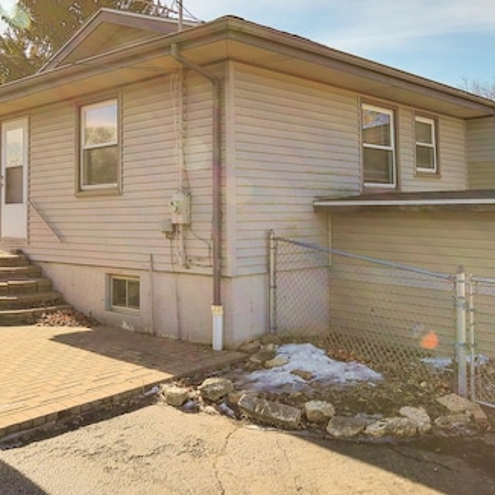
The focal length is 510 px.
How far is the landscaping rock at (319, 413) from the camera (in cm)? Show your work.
Endpoints: (303, 411), (335, 411)
Real size ≈ 27.1 cm
Size in pixels = 335 - 303 = 32 px
Distance = focal length × real size / size in pixels = 510 × 27.1 / 32 = 431.9 cm
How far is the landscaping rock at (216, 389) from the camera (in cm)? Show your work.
Endpoints: (197, 389), (234, 389)
Real size ≈ 34.1 cm
Size in pixels = 234 - 197 = 37 px
Distance = focal length × real size / size in pixels = 510 × 34.1 / 37 = 470.0 cm
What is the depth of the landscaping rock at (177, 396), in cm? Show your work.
Endpoints: (160, 394), (190, 394)
Real size ≈ 27.6 cm
Size in pixels = 190 - 160 = 30 px
Distance = focal length × real size / size in pixels = 510 × 27.6 / 30 = 469.2 cm
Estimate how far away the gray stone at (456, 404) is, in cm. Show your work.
Endpoints: (438, 397), (470, 411)
Real size ≈ 30.2 cm
Size in pixels = √((470 - 438)² + (411 - 397)²) = 35 px
Distance = focal length × real size / size in pixels = 510 × 30.2 / 35 = 440.1 cm
